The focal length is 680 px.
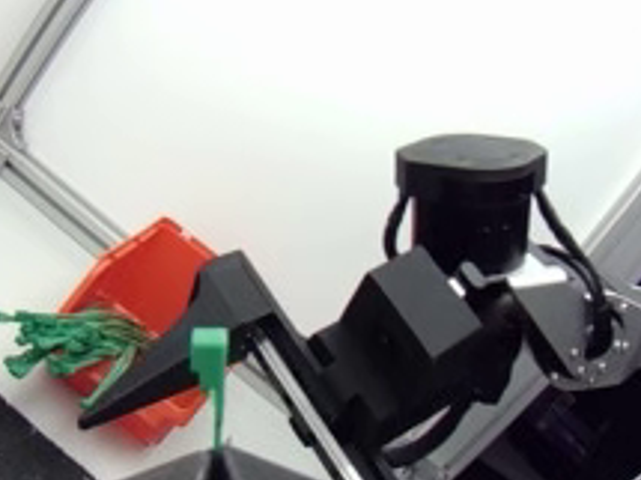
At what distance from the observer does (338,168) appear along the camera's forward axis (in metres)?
0.817

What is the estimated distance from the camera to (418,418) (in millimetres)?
284

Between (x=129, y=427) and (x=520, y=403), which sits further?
(x=520, y=403)

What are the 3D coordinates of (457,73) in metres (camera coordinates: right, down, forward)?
(0.167, -0.199, 0.784)

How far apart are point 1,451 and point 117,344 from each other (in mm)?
152

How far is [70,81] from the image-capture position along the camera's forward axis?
827mm

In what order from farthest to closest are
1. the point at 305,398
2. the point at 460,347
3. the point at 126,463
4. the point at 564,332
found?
the point at 126,463 > the point at 564,332 > the point at 305,398 > the point at 460,347

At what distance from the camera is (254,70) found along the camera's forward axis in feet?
2.643

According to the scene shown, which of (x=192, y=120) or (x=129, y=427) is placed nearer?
(x=129, y=427)

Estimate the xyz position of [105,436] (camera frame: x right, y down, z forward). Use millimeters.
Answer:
(-184, 172, 550)

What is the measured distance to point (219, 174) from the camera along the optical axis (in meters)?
0.831

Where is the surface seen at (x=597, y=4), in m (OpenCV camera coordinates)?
(0.349, -0.289, 0.752)

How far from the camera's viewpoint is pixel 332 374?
26.4cm

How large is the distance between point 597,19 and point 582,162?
17.8 cm

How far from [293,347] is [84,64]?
2.217 feet

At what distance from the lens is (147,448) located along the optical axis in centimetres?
57.6

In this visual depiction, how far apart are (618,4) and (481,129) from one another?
0.805 ft

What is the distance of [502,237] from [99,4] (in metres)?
0.685

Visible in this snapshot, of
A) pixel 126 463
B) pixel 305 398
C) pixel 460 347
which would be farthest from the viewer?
pixel 126 463

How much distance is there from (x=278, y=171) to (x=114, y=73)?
0.811 feet

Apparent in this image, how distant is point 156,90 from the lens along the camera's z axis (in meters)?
0.820

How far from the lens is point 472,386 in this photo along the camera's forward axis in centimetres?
29.7

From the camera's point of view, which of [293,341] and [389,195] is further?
[389,195]
